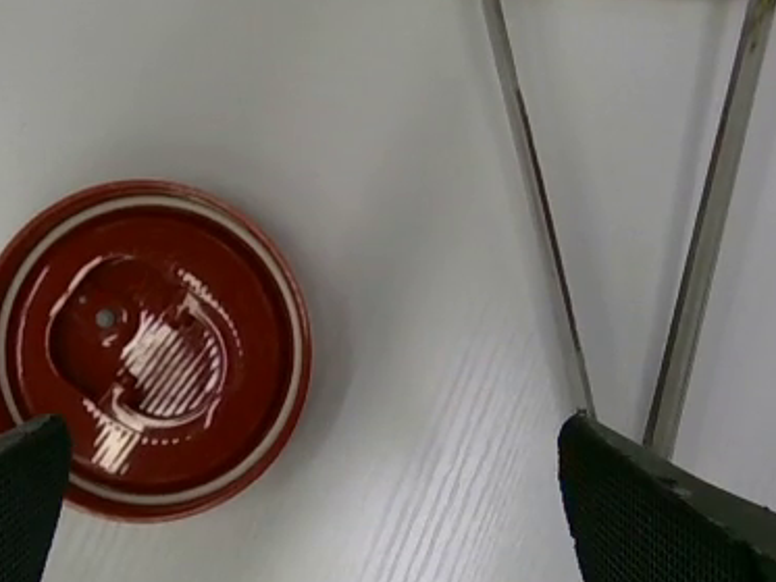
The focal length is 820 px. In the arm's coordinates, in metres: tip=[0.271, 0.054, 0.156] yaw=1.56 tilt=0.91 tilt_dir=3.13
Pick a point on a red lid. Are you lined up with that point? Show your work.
Red lid: at (142, 314)
Going straight down, the gripper lands at: (315, 391)
Gap right in the image ≈ -0.061 m
Gap up in the image ≈ 0.027 m
Image right, in the arm's axes = (cos(yaw), sin(yaw)) = (cos(1.56), sin(1.56)) = (0.011, 1.000)
Image up, in the arm's axes = (-sin(yaw), cos(yaw)) = (-1.000, 0.011)
Move = gap right × image right + gap up × image up = -0.061 × (0.011, 1.000) + 0.027 × (-1.000, 0.011) = (-0.028, -0.061) m
New position = tip + move = (0.271, 0.054) + (-0.028, -0.061) = (0.243, -0.007) m
Length of the move = √((-0.028)² + (-0.061)²) = 0.067 m
Lined up (within 0.02 m)? 0.067 ≥ 0.02, so no
